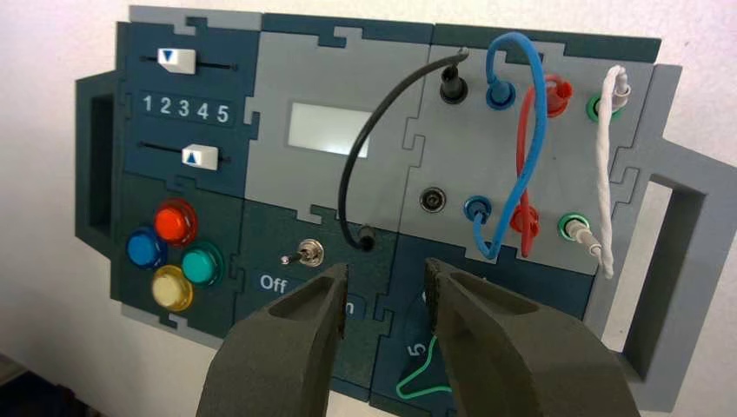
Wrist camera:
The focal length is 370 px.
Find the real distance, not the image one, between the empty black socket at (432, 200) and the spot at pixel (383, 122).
2.0 inches
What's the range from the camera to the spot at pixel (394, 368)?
8.6 inches
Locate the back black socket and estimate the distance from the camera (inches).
(449, 84), 6.4 inches
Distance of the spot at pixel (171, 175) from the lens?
9.7 inches
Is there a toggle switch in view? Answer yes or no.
yes
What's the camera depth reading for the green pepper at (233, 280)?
no green pepper visible
